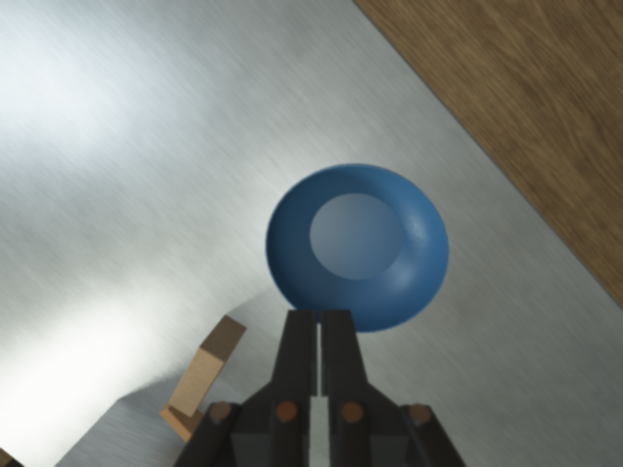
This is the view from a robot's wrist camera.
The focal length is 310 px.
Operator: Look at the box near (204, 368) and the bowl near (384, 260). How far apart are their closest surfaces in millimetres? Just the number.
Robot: 80
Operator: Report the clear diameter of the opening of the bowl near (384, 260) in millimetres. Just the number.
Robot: 120
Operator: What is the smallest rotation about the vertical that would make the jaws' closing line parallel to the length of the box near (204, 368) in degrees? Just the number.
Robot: 59
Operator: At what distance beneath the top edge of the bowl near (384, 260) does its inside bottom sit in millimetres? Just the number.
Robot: 36
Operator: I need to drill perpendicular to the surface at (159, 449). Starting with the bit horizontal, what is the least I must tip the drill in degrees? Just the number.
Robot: 0
